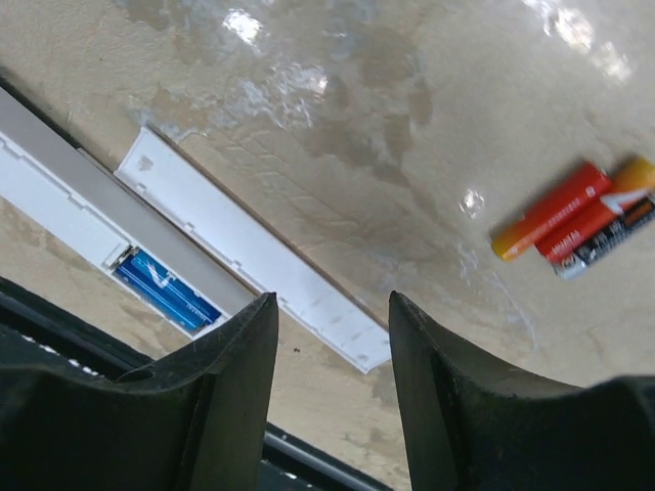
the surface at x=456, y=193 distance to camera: 148 millimeters
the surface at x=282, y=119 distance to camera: 143 millimeters
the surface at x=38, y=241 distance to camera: 201 millimeters
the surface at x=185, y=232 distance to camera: 180 millimeters
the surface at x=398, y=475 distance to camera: 267 millimeters
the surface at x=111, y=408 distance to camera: 43 millimeters
